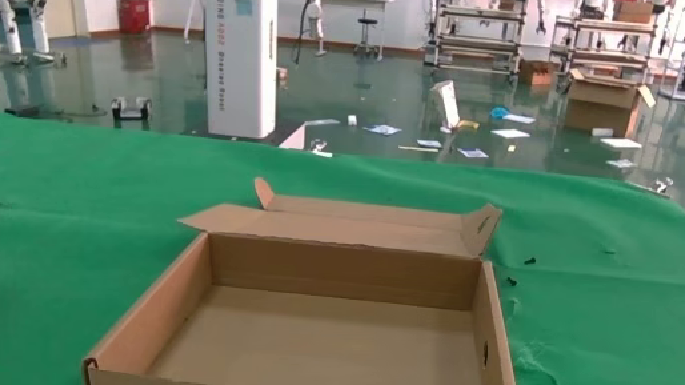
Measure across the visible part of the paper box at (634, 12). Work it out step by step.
Physical size: about 41.8 cm
Opposite edges: (615, 12), (652, 12)
Size in the image = 652 - 615 = 37 px
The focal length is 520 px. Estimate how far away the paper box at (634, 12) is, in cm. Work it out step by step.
Distance = focal length * physical size / size in the image = 520 * 41.8 / 37 = 587.5 cm
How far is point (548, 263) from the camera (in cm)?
55.2
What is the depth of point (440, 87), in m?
3.949
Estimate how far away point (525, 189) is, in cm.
75.3
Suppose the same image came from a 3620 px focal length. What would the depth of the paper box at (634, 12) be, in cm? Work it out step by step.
Distance = focal length * physical size / size in the image = 3620 * 41.8 / 37 = 4089.6 cm
